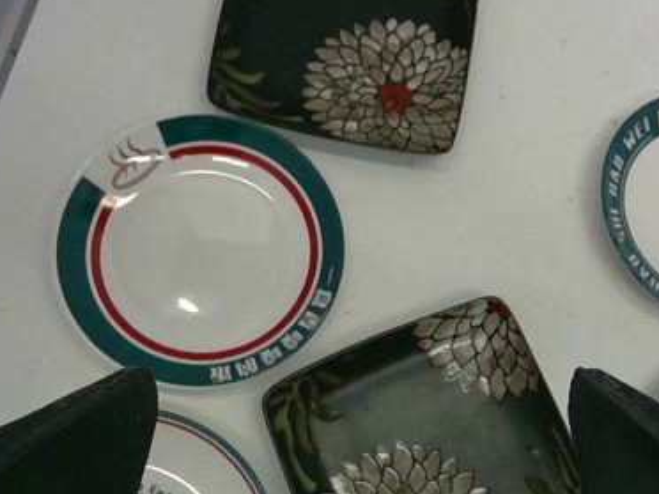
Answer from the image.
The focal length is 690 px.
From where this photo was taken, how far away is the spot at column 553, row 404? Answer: 47.7 centimeters
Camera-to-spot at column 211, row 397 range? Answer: 47.9 centimeters
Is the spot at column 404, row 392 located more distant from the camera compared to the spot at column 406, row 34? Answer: no
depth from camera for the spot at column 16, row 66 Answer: 54.3 centimeters
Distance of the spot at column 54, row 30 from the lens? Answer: 55.4 centimeters
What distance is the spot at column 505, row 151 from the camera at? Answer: 55.6 centimeters
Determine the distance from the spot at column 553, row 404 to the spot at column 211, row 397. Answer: 24.1 centimeters
